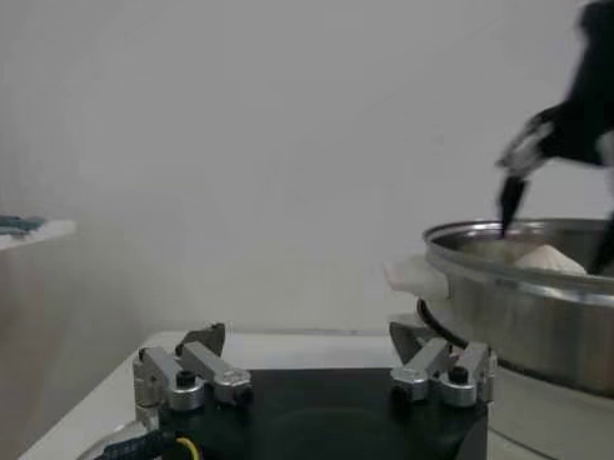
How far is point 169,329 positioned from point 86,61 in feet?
1.587

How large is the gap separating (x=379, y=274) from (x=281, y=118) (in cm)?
30.4

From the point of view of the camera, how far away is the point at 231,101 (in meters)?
0.668

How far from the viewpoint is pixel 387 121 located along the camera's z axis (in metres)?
0.657

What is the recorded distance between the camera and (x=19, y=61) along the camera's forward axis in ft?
2.229

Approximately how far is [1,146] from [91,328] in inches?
14.34

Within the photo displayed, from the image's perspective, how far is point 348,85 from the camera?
0.652 metres

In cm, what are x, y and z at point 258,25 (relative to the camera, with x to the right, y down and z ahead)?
(-7.8, -32.3, 64.7)

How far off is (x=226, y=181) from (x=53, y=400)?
561mm

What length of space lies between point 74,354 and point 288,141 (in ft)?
1.865

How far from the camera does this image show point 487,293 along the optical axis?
0.283 m

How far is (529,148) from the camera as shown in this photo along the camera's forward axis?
35.7 cm

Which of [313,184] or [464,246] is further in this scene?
[313,184]

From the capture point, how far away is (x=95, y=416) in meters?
0.461

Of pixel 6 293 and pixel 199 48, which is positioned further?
pixel 6 293

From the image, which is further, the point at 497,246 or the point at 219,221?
the point at 219,221

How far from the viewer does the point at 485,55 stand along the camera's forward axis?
24.88 inches

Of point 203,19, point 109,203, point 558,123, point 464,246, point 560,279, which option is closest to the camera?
point 560,279

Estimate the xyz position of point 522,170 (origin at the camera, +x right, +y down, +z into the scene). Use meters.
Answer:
(0.186, -0.051, 0.363)

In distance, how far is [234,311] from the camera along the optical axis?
724 mm

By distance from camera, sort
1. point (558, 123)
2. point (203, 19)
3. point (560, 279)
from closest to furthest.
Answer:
point (560, 279), point (558, 123), point (203, 19)

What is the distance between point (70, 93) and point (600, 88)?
735 millimetres

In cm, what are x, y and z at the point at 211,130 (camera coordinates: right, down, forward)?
(-15.9, -16.5, 67.8)
